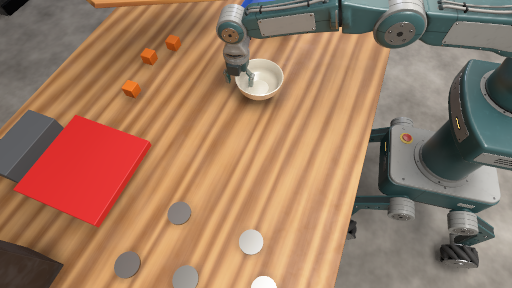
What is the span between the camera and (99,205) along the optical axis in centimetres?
58.6

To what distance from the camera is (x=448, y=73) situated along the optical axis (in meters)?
1.89

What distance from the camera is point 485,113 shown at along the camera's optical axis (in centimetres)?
72.7

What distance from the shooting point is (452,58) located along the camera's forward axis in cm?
195.6

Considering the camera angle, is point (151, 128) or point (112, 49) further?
point (112, 49)

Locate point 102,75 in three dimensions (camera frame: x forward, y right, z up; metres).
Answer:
(0.909, -0.469, 0.209)

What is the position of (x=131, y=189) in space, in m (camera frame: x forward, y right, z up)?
(0.727, -0.305, -0.111)

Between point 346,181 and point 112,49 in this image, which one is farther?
point 112,49

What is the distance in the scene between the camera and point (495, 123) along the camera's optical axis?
0.71 metres

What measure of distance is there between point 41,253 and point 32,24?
7.138 feet

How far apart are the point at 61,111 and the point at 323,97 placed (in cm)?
74.9

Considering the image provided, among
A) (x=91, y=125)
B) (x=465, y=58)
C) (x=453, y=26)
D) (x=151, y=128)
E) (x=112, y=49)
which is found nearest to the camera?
(x=453, y=26)

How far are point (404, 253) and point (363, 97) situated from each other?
0.89 m

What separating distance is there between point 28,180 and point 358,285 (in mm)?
1266

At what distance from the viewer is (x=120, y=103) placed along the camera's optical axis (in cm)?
85.6

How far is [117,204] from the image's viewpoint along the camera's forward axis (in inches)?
27.90

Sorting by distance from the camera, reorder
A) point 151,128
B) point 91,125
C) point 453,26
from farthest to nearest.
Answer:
point 151,128
point 91,125
point 453,26

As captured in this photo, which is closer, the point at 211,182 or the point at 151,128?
the point at 211,182

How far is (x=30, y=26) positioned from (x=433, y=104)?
9.089 ft

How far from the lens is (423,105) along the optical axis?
1.77 meters

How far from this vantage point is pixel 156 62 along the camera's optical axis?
3.063 feet

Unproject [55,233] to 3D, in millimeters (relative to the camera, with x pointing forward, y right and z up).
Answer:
(676, -456, -204)

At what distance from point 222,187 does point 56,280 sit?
1.306 feet
